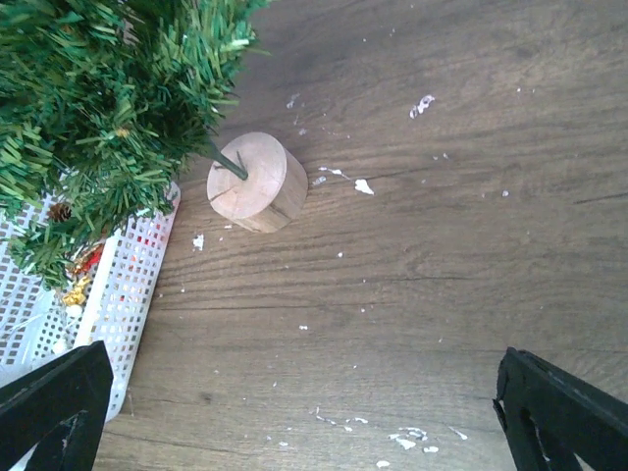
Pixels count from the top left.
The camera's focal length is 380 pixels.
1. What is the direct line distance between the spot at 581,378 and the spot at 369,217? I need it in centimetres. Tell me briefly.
Estimated: 20.8 centimeters.
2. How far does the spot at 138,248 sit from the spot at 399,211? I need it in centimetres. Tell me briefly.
I get 26.9 centimeters.
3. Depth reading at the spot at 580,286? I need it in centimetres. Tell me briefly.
I'd say 28.7 centimeters.
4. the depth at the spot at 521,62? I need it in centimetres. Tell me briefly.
Roughly 35.2 centimeters from the viewpoint.
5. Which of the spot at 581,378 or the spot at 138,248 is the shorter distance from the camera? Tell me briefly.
Pretty sure it's the spot at 581,378.
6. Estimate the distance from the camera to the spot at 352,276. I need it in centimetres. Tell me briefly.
The spot at 352,276 sits about 36.3 centimeters away.
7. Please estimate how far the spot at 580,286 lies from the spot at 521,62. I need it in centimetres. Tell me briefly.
Around 21.0 centimeters, point to point.
